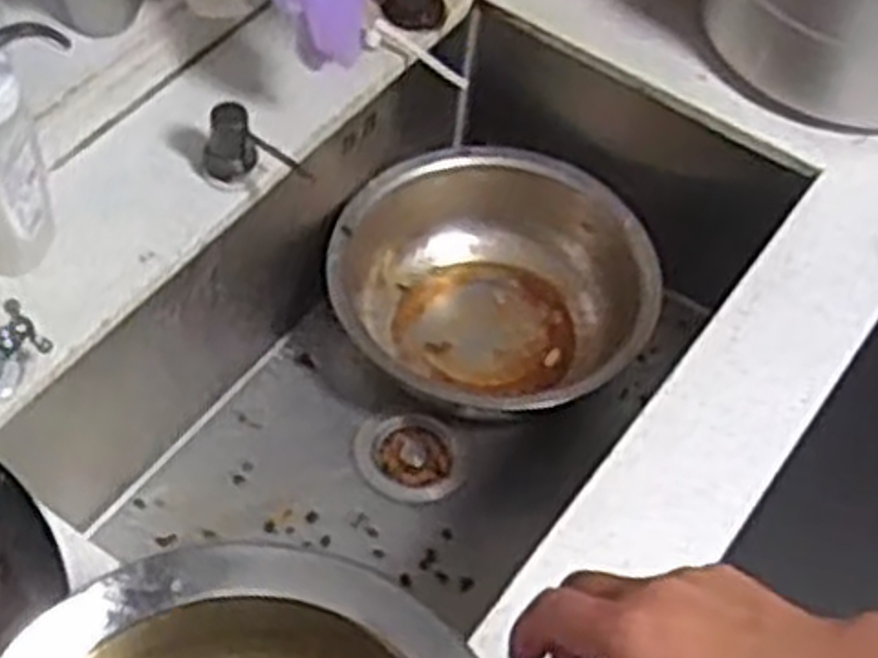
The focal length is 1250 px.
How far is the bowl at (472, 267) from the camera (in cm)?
119.8
